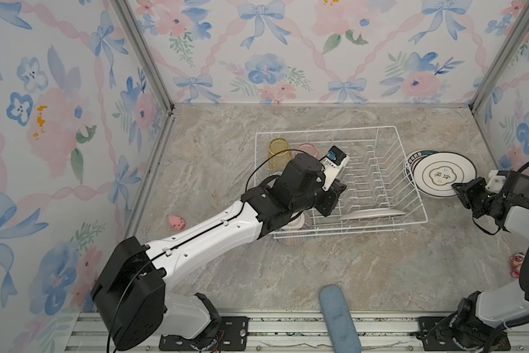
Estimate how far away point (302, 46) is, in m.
1.07
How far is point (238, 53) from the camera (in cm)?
109.0
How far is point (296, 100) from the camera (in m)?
1.26
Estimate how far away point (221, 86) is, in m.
1.20
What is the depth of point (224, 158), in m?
1.08
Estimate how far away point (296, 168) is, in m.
0.58
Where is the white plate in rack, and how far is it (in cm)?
(376, 212), 81.8 cm
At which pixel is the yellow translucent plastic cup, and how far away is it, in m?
(278, 145), 0.988 m
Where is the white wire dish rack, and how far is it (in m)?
(382, 190), 0.980 m
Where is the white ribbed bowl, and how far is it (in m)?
(297, 223), 0.853 m
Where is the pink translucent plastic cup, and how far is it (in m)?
(307, 147), 0.968 m
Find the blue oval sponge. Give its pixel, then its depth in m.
(335, 310), 0.763 m
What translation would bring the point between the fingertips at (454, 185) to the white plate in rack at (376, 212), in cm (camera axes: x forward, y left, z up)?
-13.0, 25.8, -5.0
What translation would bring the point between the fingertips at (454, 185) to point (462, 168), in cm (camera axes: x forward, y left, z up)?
2.6, -3.7, 4.6
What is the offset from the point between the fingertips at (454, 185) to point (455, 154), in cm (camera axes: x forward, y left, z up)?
5.3, -2.8, 8.8
